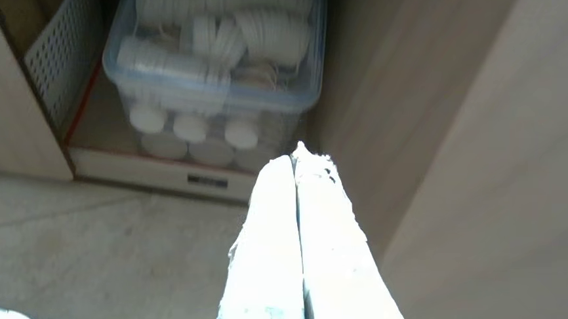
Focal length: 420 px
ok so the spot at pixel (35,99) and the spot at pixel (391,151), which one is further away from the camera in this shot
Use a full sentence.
Looking at the spot at pixel (35,99) and the spot at pixel (391,151), the one further back is the spot at pixel (35,99).
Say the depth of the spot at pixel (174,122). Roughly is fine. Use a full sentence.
The camera depth at the spot at pixel (174,122) is 67 centimeters.
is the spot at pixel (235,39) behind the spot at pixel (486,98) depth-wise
yes
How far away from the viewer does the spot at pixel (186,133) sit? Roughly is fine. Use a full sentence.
The photo places the spot at pixel (186,133) at a depth of 69 centimeters.
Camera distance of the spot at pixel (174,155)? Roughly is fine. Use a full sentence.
Measured from the camera, the spot at pixel (174,155) is 75 centimeters away.
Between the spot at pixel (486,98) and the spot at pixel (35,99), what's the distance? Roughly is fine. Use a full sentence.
The Euclidean distance from the spot at pixel (486,98) to the spot at pixel (35,99) measures 53 centimeters.
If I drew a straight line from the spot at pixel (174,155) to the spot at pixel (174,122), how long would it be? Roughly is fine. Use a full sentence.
A string stretched from the spot at pixel (174,155) to the spot at pixel (174,122) would measure 9 centimeters.
